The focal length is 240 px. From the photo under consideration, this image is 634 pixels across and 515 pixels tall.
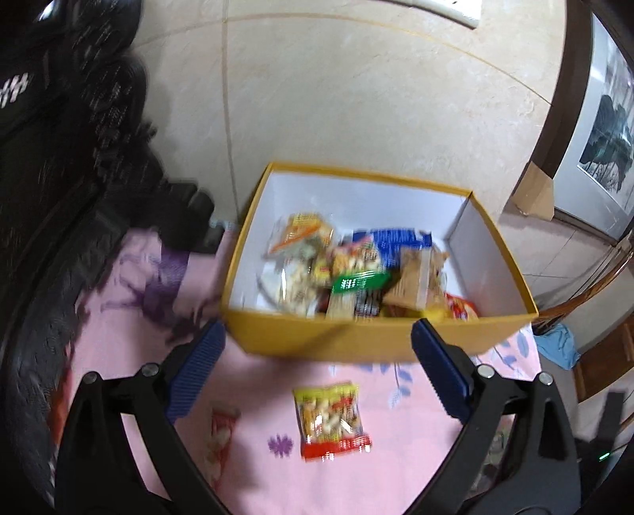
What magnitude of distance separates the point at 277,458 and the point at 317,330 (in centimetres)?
15.6

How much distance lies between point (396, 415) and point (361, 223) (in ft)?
0.95

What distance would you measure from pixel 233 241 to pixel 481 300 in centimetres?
39.4

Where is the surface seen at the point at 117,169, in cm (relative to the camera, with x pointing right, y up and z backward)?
(-27.2, 11.2, -23.5)

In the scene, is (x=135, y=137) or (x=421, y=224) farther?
(x=421, y=224)

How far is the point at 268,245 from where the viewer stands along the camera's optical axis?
344mm

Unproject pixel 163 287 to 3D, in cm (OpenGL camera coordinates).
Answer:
(-22.1, -5.2, -29.8)

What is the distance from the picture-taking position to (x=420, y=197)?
1.130 feet

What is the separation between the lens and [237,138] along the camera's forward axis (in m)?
0.30

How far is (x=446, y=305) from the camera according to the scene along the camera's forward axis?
0.733ft

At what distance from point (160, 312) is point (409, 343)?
30.6 centimetres

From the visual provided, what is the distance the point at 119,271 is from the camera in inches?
11.75

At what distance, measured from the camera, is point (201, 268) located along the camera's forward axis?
0.33 meters

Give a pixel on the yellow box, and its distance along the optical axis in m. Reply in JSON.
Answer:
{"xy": [357, 337], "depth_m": 0.188}

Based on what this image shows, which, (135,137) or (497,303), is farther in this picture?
(497,303)

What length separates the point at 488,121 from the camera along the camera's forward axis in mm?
241

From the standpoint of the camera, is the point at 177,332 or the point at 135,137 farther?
the point at 177,332

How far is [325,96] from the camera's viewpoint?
25.2 cm
